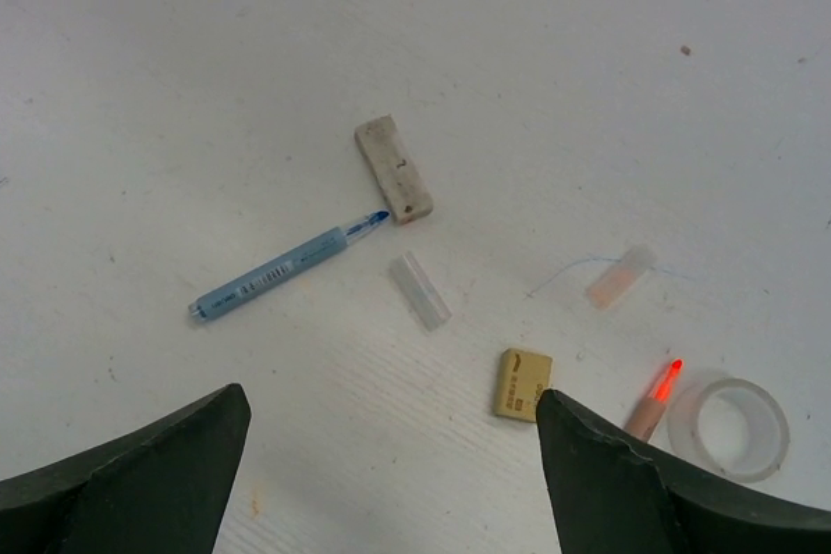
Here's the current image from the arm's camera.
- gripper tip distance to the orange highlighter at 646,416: 17 cm
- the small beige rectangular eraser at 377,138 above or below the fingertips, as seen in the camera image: above
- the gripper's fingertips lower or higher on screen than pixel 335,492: higher
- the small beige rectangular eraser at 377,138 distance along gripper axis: 17 cm
